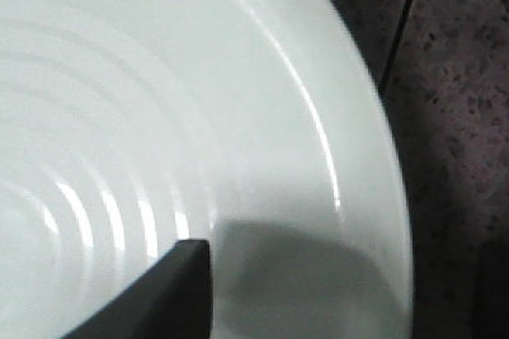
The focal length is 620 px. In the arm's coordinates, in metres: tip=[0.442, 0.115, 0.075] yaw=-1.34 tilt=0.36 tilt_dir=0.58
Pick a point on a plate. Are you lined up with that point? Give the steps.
Plate: pixel (158, 85)
Where the gripper would land: (347, 282)
Error right in the picture ≈ -0.045 m
Error up in the picture ≈ 0.038 m
Picture right, in the arm's axes = (cos(yaw), sin(yaw)) = (cos(-1.34), sin(-1.34)) = (0.229, -0.973)
Picture up, in the arm's axes = (-sin(yaw), cos(yaw)) = (0.973, 0.229)
Move = error right · picture right + error up · picture up = -0.045 · (0.229, -0.973) + 0.038 · (0.973, 0.229) = (0.027, 0.052) m
New position = tip + move = (0.442, 0.115) + (0.027, 0.052) = (0.469, 0.167) m
Length of the move = √(0.027² + 0.052²) = 0.059 m
Lined up (within 0.02 m)? 0.059 ≥ 0.02, so no
